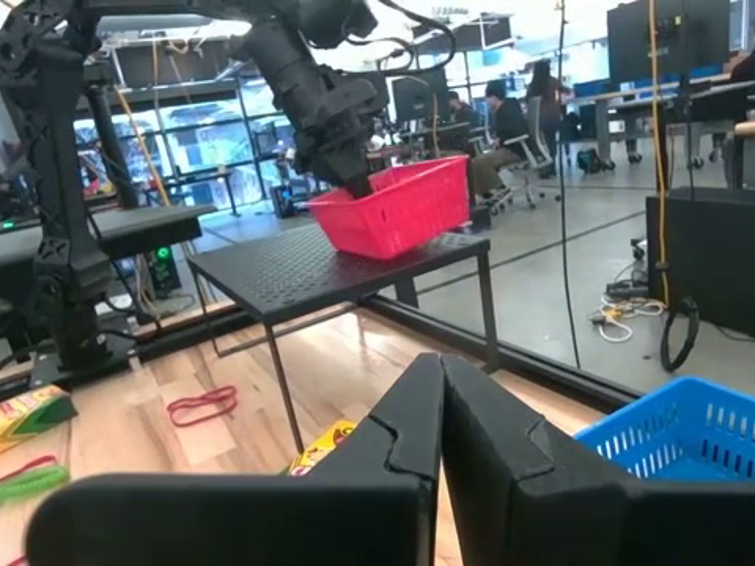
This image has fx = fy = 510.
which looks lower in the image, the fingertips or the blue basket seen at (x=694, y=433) the blue basket seen at (x=694, y=433)
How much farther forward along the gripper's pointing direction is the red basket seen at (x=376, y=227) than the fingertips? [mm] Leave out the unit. 312
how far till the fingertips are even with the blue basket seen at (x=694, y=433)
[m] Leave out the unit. 0.189
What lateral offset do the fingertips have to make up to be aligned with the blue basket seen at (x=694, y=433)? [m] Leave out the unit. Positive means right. 0.188
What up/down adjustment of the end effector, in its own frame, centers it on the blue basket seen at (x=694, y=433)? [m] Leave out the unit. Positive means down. 0.155
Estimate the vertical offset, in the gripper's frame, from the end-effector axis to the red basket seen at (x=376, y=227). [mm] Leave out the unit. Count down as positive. 45
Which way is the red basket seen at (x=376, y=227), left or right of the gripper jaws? left
